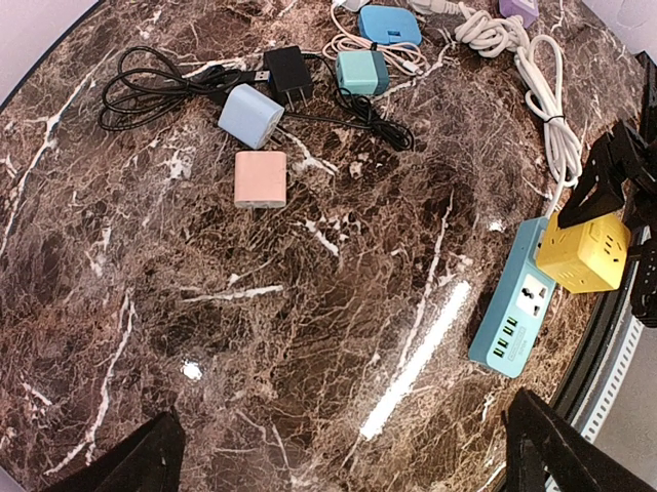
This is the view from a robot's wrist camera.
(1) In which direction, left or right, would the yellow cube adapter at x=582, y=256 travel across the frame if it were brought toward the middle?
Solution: left
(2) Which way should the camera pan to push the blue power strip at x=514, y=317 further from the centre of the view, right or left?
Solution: left
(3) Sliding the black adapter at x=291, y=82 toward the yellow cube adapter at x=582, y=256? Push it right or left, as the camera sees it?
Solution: right
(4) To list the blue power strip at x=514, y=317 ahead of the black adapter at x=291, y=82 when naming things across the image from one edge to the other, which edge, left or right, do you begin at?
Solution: right
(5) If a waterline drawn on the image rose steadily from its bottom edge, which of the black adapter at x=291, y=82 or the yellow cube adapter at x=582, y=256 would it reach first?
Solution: the yellow cube adapter
